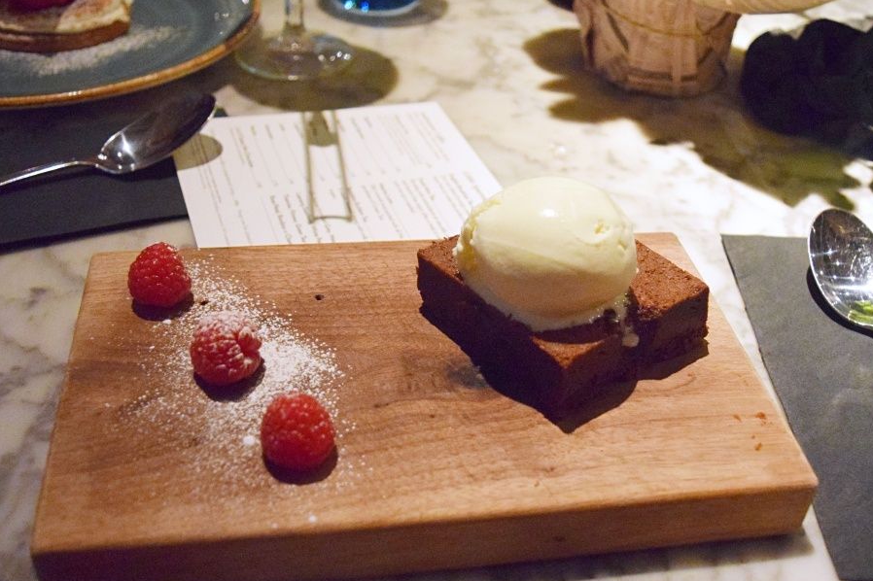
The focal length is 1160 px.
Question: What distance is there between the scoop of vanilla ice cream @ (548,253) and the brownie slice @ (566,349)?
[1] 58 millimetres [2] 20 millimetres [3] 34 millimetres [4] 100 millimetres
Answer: 3

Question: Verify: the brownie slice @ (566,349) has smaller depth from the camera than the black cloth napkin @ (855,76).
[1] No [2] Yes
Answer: 2

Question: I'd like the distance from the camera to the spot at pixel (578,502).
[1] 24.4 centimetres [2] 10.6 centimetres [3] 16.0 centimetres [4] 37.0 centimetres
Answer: 4

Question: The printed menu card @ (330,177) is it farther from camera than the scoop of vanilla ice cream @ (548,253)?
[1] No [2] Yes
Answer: 2

